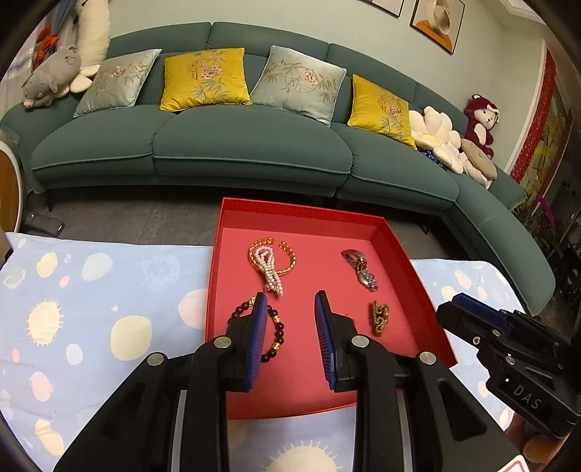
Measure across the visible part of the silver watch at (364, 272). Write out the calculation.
Real size ≈ 6.8 cm
Edges: (350, 249), (376, 291)
Size in the image = √((376 − 350)² + (291 − 249)²) = 49 px
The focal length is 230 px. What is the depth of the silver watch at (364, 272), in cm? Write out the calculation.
Depth = focal length × real size / size in the image = 230 × 6.8 / 49 = 31.9 cm
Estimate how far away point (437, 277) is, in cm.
33.3
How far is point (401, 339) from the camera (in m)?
0.23
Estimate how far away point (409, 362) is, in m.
0.07
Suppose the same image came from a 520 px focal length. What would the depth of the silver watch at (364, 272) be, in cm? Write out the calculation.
Depth = focal length × real size / size in the image = 520 × 6.8 / 49 = 72.2 cm
